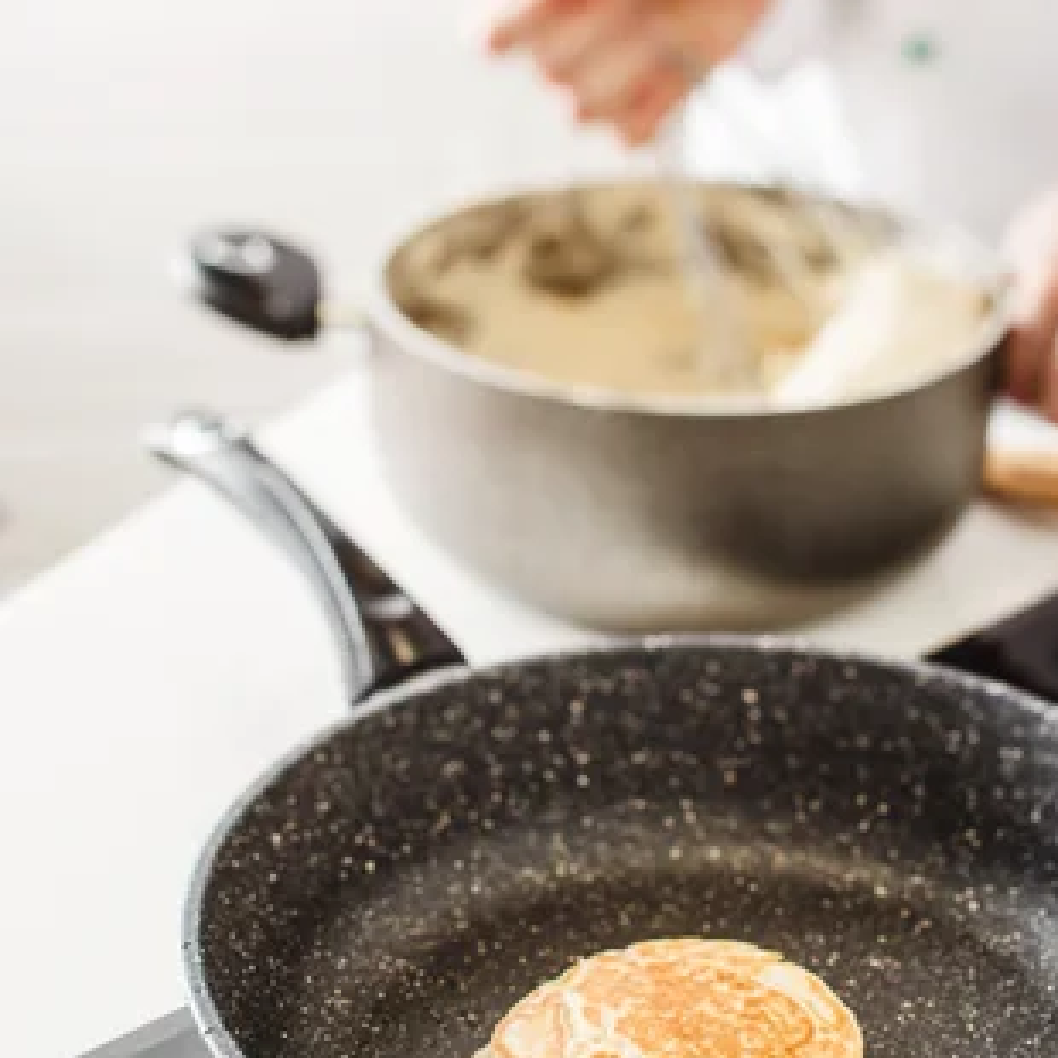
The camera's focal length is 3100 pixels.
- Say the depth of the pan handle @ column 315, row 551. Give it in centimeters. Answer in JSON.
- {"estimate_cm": 93.5}
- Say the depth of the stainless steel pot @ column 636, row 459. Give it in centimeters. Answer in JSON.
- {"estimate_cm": 93.9}
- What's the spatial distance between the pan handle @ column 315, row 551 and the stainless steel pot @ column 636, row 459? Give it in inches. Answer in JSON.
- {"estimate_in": 4.0}
